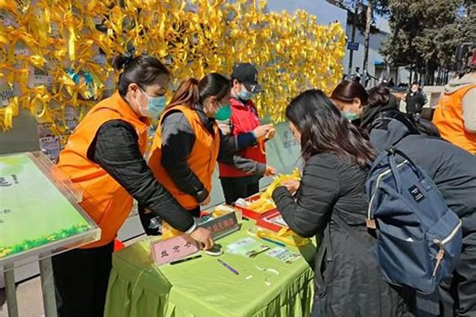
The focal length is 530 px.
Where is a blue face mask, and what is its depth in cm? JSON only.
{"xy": [153, 106], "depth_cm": 198.5}
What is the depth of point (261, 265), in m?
1.910
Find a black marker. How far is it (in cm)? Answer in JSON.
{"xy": [185, 259], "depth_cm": 193.3}
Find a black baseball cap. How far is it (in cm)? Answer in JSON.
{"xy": [247, 77], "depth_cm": 290.9}
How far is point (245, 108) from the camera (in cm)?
296.0
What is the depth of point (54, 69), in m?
2.566
